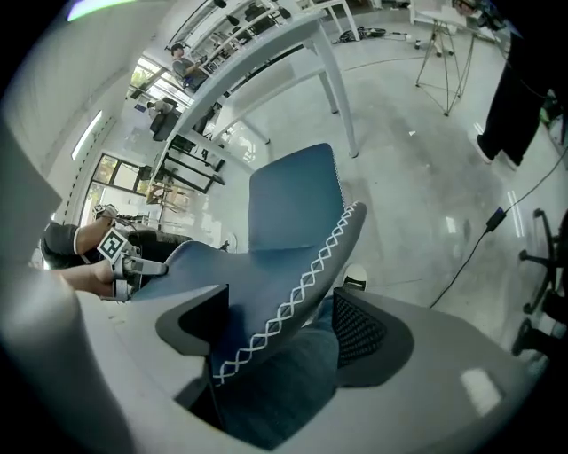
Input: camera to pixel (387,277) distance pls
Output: 22.9 in
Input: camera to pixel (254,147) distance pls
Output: 52.2 in
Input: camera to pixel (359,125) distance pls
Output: 29.7 in
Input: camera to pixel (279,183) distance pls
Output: 19.9 in
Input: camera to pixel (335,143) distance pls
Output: 33.1 in
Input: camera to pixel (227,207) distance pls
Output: 55.1 in
